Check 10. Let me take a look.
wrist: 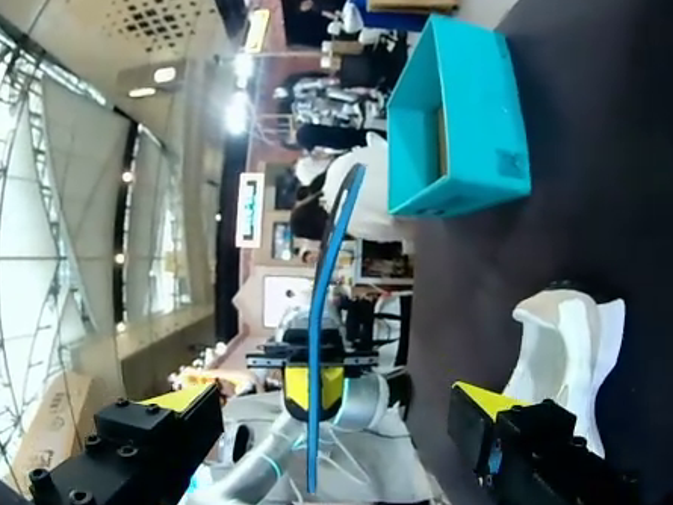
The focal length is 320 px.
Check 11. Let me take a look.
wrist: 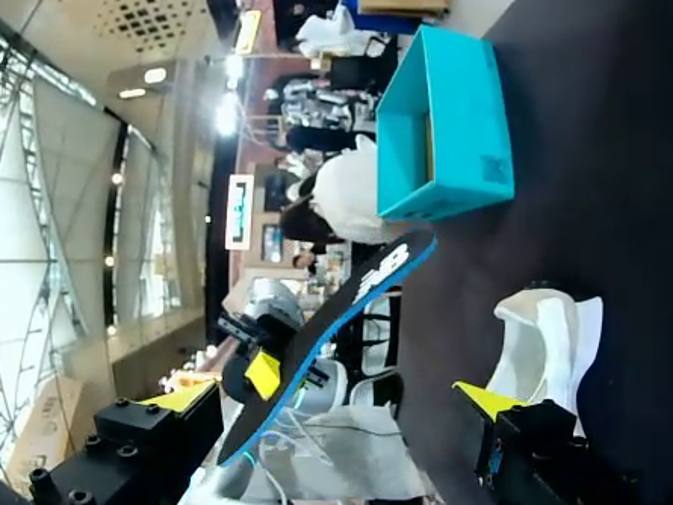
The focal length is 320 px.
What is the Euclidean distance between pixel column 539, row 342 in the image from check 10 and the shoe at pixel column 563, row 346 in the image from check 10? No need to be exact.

approximately 4 centimetres

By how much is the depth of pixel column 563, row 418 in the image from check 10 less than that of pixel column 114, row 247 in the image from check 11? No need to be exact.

497 centimetres

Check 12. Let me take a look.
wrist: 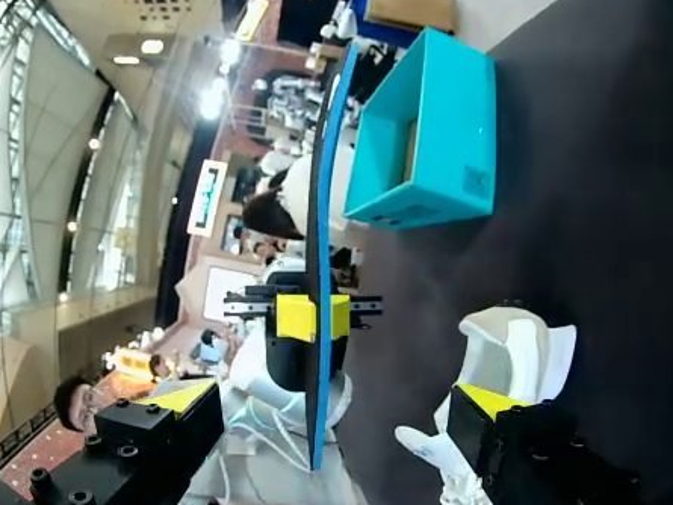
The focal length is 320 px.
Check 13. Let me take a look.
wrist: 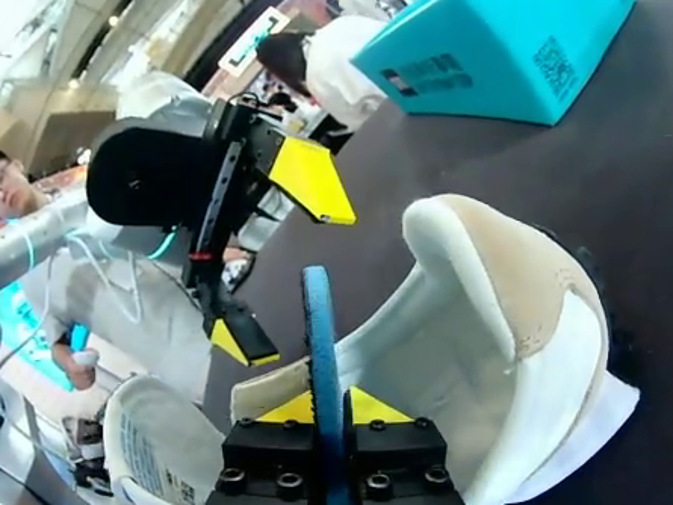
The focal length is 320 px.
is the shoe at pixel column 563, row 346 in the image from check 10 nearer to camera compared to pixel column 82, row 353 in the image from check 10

yes

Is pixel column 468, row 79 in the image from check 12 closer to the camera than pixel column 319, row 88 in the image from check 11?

yes

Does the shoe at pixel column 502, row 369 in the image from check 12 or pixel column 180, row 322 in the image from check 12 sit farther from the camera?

pixel column 180, row 322 in the image from check 12

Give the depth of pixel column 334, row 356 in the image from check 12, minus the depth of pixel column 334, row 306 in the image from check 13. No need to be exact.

-6 centimetres

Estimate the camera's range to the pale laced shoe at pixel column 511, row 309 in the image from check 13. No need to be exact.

approximately 6 centimetres

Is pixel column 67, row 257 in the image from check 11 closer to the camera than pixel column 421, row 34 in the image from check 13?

no

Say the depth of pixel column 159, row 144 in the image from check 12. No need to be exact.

approximately 570 centimetres

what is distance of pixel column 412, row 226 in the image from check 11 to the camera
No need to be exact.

approximately 93 centimetres

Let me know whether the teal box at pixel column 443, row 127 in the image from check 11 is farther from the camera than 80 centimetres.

no

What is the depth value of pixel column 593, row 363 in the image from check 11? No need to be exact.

approximately 25 centimetres

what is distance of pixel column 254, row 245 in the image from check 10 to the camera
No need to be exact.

approximately 678 centimetres

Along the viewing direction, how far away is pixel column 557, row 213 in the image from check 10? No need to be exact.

approximately 34 centimetres

